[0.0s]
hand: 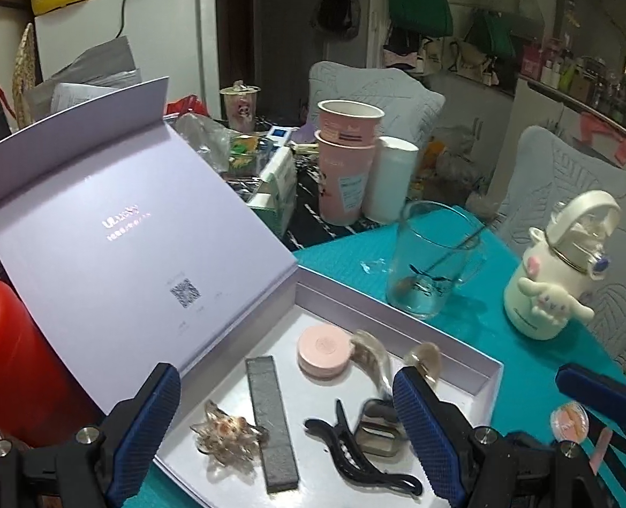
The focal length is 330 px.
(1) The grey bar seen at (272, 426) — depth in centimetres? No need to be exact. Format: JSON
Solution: {"answer_cm": 23}
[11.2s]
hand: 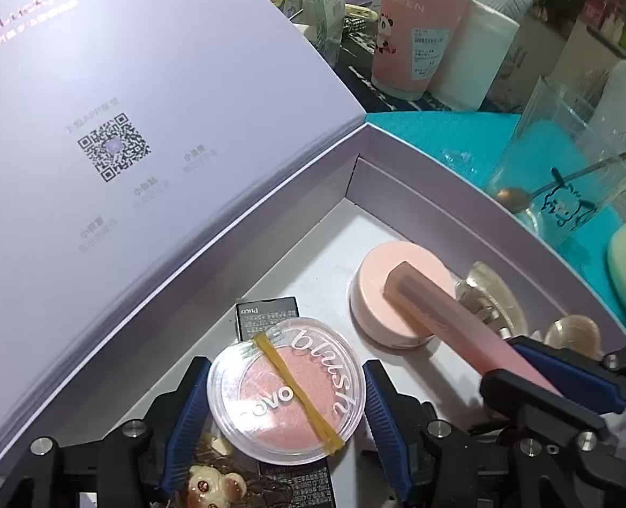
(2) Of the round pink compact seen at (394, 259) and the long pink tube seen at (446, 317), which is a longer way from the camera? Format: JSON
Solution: {"answer": "round pink compact"}
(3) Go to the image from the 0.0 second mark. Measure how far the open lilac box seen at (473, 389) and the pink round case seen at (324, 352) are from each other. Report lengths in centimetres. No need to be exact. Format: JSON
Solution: {"answer_cm": 15}
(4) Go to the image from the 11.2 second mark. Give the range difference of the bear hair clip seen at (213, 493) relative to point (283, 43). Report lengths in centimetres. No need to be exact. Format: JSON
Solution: {"answer_cm": -6}
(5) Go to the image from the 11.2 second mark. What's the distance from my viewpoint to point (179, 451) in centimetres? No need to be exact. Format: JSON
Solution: {"answer_cm": 7}
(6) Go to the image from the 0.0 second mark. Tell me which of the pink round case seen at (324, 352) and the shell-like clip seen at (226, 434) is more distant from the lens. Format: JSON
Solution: {"answer": "pink round case"}
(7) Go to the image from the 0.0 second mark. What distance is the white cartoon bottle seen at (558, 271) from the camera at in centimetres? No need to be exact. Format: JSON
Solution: {"answer_cm": 28}
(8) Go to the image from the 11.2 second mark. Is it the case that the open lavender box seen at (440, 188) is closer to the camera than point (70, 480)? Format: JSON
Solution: {"answer": false}
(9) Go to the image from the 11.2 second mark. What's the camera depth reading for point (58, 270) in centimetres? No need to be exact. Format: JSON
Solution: {"answer_cm": 7}
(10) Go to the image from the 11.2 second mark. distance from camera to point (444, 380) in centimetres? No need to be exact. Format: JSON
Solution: {"answer_cm": 15}
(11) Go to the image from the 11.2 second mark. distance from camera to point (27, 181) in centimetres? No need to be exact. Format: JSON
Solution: {"answer_cm": 7}
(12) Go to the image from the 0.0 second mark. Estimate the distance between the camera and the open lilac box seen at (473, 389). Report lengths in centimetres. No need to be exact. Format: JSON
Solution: {"answer_cm": 27}
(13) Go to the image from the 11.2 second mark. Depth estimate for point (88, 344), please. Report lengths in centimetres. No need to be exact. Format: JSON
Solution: {"answer_cm": 8}
